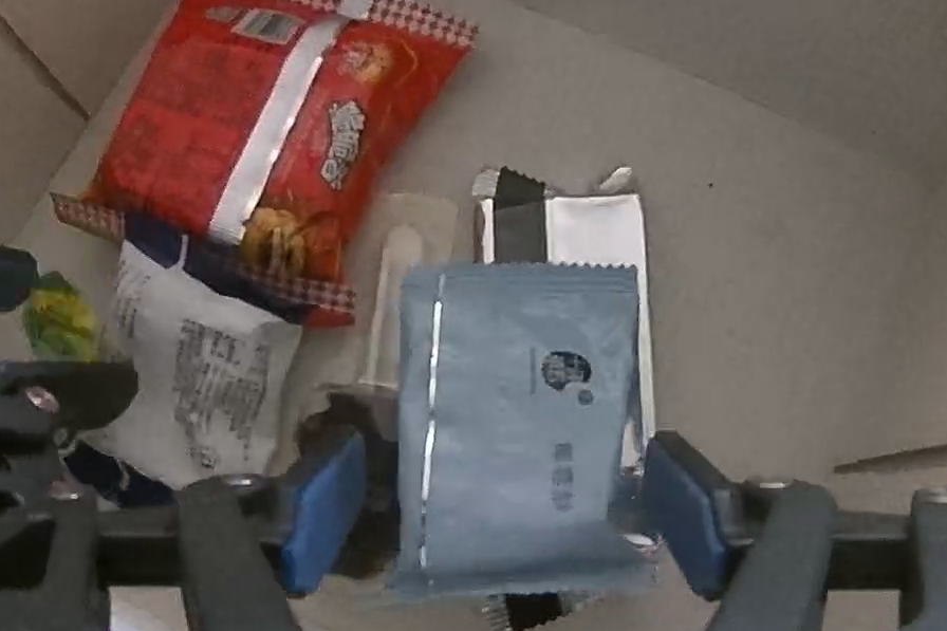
Quick check: width of the pale blue packet located at (520, 385), in cm? Return JSON.
Answer: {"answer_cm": 5.2}
If I'm looking through this camera, how far away is the pale blue packet located at (520, 385), in cm? Return JSON.
Answer: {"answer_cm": 18.2}
The pale blue packet located at (520, 385) is how far from the box located at (854, 98), in cm? Return JSON.
Answer: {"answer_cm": 13.1}
